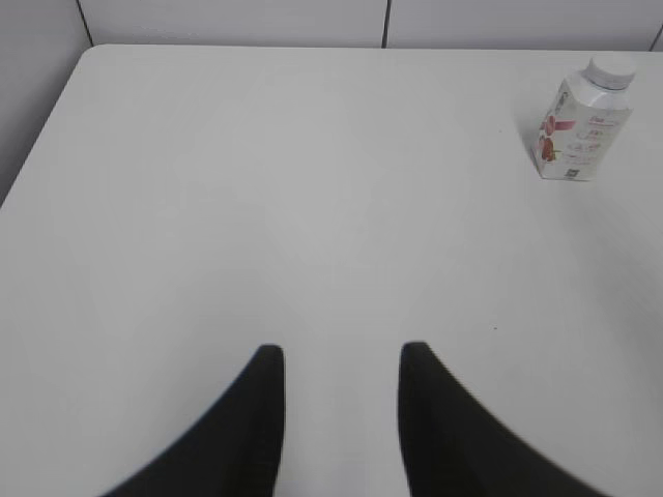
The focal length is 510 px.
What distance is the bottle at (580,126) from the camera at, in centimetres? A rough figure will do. 45 centimetres
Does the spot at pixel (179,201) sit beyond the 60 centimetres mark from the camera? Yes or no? no
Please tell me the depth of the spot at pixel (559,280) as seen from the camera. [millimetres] 408 millimetres
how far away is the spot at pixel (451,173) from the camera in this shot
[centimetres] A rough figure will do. 49 centimetres
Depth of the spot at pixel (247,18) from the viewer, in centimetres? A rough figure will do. 62 centimetres
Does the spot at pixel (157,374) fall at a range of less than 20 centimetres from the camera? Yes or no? no
